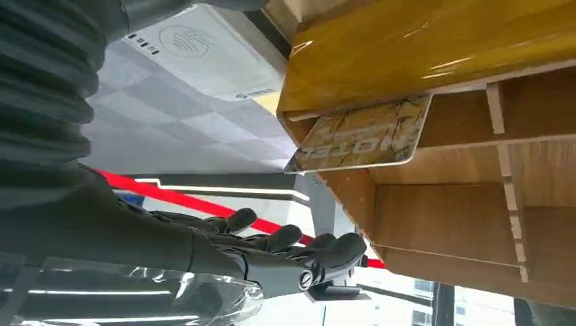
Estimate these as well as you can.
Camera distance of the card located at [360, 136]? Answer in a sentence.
Along the camera's viewing axis, the card located at [360, 136] is 116 mm out.
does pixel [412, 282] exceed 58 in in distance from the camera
Yes
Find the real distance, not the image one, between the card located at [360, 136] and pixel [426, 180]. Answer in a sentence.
The 3D distance between the card located at [360, 136] and pixel [426, 180] comes to 131 mm.
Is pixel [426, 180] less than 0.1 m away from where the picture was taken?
No
